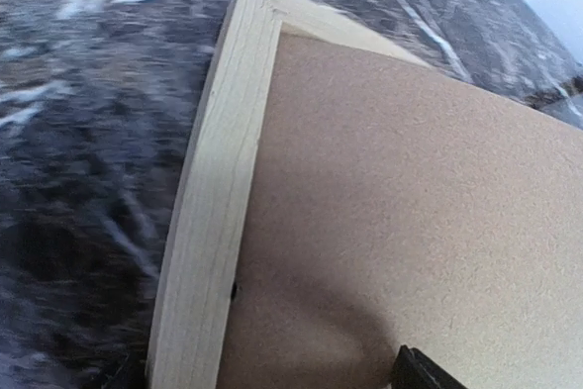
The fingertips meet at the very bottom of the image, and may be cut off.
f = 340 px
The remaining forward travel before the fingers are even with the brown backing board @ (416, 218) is 1.5 inches.
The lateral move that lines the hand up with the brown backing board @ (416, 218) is 2.1 inches right.
